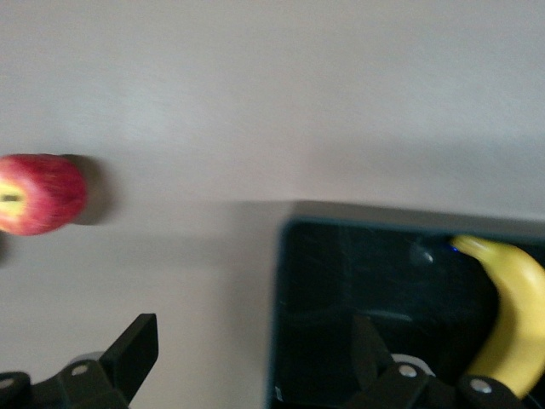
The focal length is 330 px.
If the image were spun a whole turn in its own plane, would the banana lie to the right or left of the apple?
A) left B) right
B
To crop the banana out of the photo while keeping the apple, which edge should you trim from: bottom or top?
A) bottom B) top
A
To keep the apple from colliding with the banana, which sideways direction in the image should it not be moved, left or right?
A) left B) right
B
